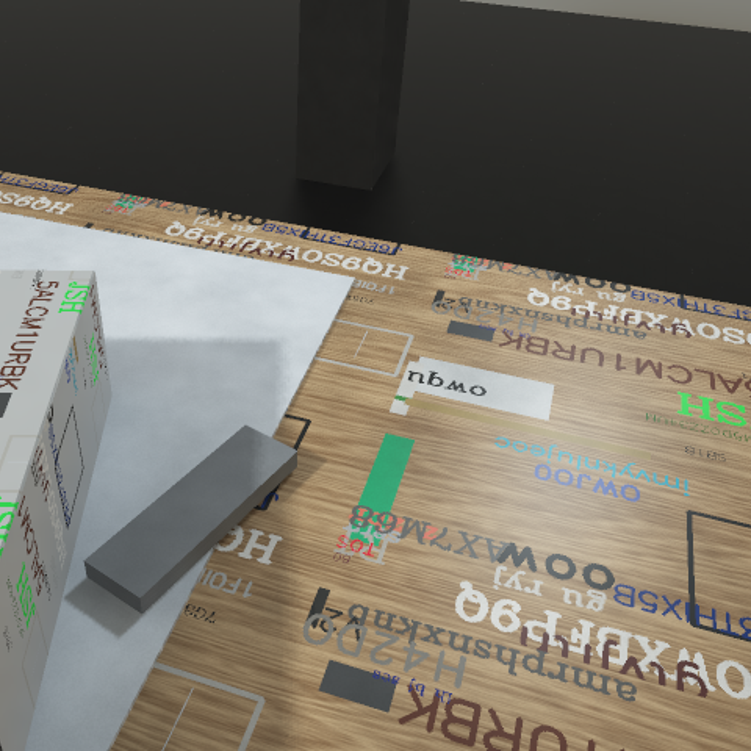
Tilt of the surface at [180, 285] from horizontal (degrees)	0
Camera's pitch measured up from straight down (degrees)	53
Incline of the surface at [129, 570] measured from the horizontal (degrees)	0
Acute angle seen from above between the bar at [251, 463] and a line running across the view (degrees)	59
